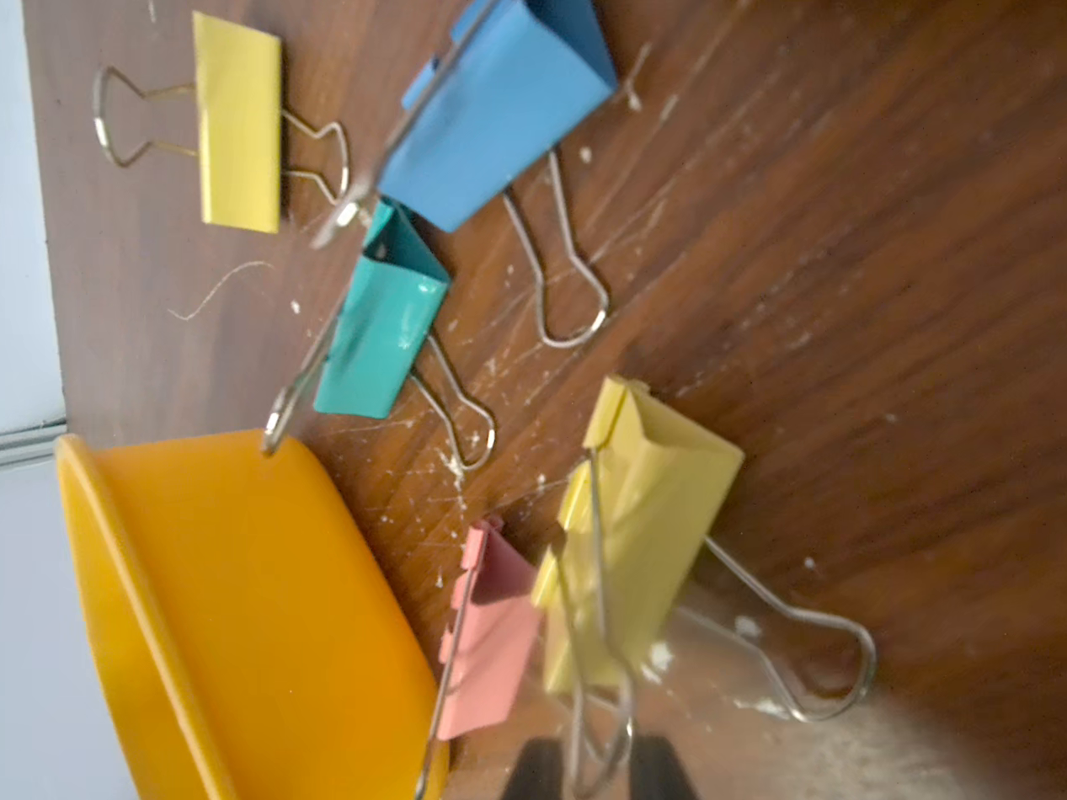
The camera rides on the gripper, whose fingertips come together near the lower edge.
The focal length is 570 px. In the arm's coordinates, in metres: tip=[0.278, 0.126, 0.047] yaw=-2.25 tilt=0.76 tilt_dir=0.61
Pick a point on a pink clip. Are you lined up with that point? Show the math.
Pink clip: pixel (502, 616)
Going straight down, the gripper lands at: (676, 677)
Offset right in the picture ≈ -0.039 m
Offset up in the picture ≈ 0.003 m
Picture right, in the arm's axes = (cos(yaw), sin(yaw)) = (cos(-2.25), sin(-2.25)) = (-0.628, -0.778)
Picture up, in the arm's axes = (-sin(yaw), cos(yaw)) = (0.778, -0.628)
Move = offset right · picture right + offset up · picture up = -0.039 · (-0.628, -0.778) + 0.003 · (0.778, -0.628) = (0.027, 0.028) m
New position = tip + move = (0.278, 0.126) + (0.027, 0.028) = (0.305, 0.154) m
Length of the move = √(0.027² + 0.028²) = 0.039 m
Lined up (within 0.02 m)? 0.039 ≥ 0.02, so no
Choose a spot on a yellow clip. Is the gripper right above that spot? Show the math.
Yellow clip: pixel (670, 465)
Going straight down, the gripper lands at: (676, 677)
Offset right in the picture ≈ 0.007 m
Offset up in the picture ≈ 0.048 m
Picture right, in the arm's axes = (cos(yaw), sin(yaw)) = (cos(-2.25), sin(-2.25)) = (-0.628, -0.778)
Picture up, in the arm's axes = (-sin(yaw), cos(yaw)) = (0.778, -0.628)
Move = offset right · picture right + offset up · picture up = 0.007 · (-0.628, -0.778) + 0.048 · (0.778, -0.628) = (0.033, -0.036) m
New position = tip + move = (0.278, 0.126) + (0.033, -0.036) = (0.311, 0.090) m
Length of the move = √(0.033² + (-0.036)²) = 0.049 m
Lined up (within 0.02 m)? 0.049 ≥ 0.02, so no
